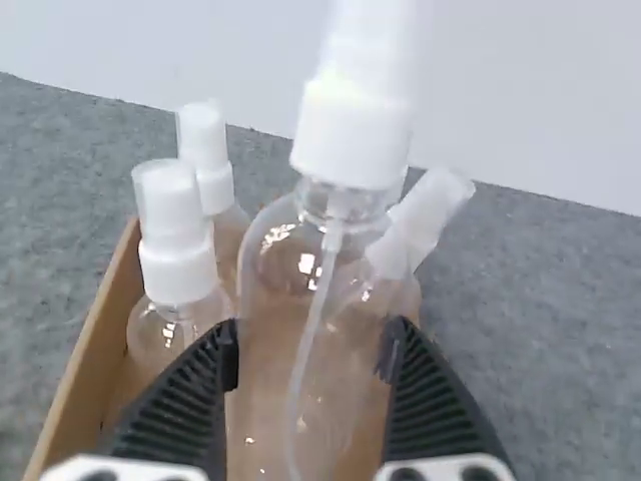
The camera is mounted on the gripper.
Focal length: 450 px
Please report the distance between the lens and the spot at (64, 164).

347 millimeters

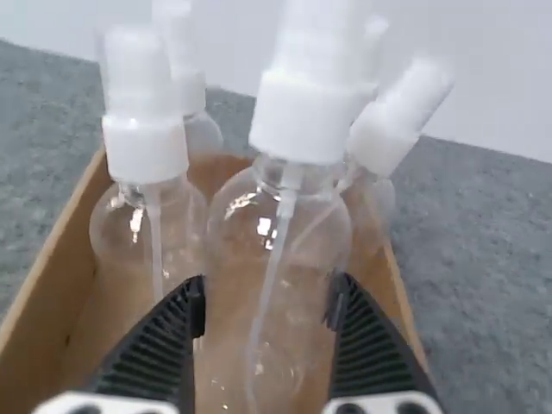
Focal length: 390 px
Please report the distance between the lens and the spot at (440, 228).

293 millimeters

